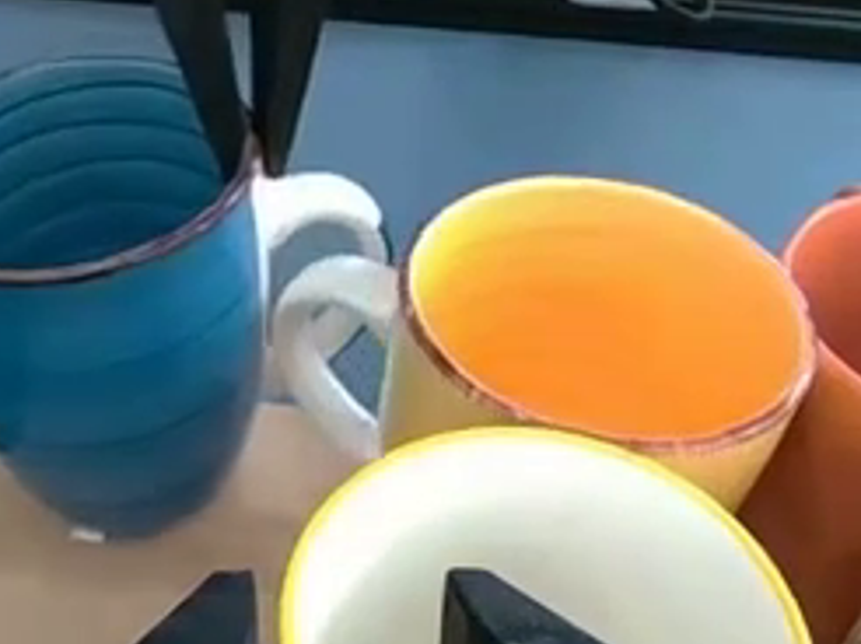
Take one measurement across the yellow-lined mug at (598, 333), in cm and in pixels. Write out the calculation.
True size ≈ 12.0 cm
Edges: (284, 291), (815, 362)
Apparent size = √((815 - 284)² + (362 - 291)²) = 536 px
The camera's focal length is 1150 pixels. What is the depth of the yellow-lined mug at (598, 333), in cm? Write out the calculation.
Depth = focal length × true size / apparent size = 1150 × 12.0 / 536 = 25.7 cm
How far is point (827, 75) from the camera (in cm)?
56.6
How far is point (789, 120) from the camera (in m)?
0.538
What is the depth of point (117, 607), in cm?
30.8
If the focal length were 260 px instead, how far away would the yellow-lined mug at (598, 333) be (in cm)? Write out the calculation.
Depth = focal length × true size / apparent size = 260 × 12.0 / 536 = 5.8 cm
